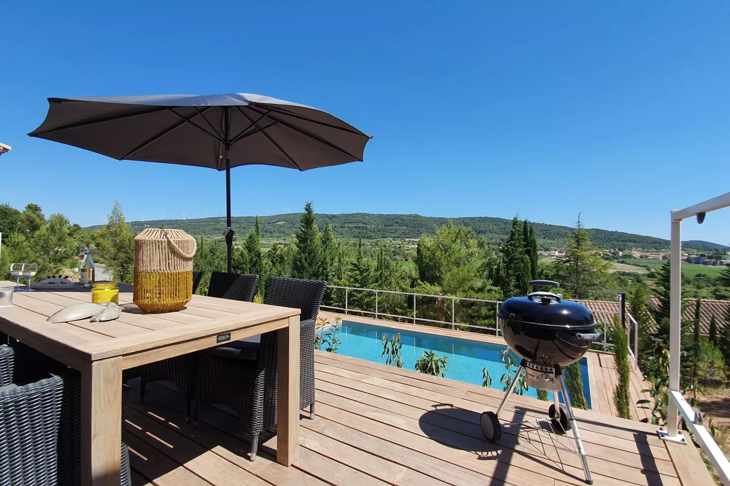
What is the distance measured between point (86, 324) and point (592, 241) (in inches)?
1305

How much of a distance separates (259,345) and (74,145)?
221 centimetres

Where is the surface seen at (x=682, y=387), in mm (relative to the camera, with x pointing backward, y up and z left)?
(-3109, -1345, -2949)

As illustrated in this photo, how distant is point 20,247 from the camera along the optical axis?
1483 centimetres

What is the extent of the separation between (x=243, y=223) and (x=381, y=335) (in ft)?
79.6

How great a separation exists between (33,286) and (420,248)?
22190 mm

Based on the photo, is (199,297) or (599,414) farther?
(599,414)

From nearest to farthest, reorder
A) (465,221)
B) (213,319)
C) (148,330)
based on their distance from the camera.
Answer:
(148,330), (213,319), (465,221)

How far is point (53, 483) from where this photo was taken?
75cm

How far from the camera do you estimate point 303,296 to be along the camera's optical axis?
1.87 m

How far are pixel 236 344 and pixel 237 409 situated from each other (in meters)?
0.29

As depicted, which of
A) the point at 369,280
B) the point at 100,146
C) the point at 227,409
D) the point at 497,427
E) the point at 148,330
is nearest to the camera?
the point at 148,330

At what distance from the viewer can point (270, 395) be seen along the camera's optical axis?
4.89 feet

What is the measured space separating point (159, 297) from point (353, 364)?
1.90 m

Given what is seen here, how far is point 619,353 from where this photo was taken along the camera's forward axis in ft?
8.76

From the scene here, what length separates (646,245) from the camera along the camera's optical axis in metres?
17.5

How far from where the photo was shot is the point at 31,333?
3.09 feet

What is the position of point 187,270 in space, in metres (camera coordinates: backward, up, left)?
(-1.26, -0.10, 0.67)

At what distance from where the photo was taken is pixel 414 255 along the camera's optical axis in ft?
78.8

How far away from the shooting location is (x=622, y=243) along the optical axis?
2802cm

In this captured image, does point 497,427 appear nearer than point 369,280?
Yes

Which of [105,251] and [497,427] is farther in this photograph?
[105,251]

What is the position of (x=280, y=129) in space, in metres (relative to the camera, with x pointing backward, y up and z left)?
(-2.76, 0.94, 0.70)
